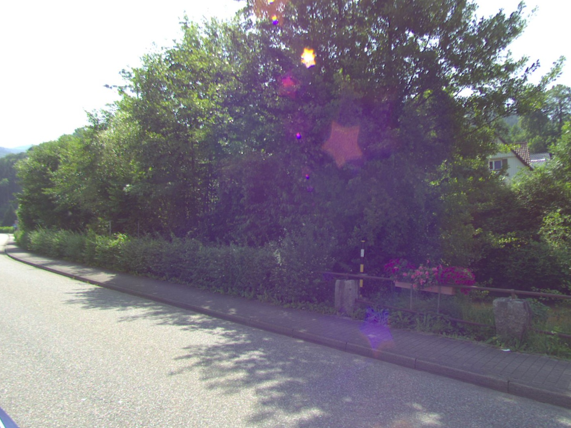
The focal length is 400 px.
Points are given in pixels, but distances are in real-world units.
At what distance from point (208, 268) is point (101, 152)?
49.6 feet

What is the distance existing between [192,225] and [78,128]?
12511 mm

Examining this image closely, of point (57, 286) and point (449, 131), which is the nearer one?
point (449, 131)

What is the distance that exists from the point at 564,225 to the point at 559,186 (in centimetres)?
323

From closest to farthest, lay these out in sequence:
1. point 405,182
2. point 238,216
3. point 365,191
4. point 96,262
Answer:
point 405,182
point 365,191
point 238,216
point 96,262

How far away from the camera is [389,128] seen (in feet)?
28.5

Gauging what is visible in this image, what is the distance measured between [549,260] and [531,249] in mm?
1009

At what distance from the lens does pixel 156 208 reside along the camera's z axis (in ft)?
56.3

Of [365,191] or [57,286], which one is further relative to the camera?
[57,286]

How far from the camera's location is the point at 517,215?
17582 mm

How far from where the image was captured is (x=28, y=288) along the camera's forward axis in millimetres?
10796

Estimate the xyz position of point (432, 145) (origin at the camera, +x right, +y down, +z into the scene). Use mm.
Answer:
(4088, -1851, 10914)

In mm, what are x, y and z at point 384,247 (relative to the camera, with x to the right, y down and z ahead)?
(2292, 744, 9130)

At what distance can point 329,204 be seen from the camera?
9.40 meters

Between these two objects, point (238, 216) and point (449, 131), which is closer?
point (449, 131)

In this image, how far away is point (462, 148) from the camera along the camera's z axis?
10.8 metres

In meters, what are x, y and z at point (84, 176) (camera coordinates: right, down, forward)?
(-11.14, -2.04, 23.07)

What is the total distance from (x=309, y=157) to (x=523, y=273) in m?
12.6

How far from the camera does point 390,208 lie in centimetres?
862

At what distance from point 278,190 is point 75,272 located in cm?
820

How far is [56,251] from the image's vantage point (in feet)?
68.6

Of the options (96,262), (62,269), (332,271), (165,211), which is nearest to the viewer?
(332,271)

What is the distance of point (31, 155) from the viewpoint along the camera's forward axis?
36012 millimetres
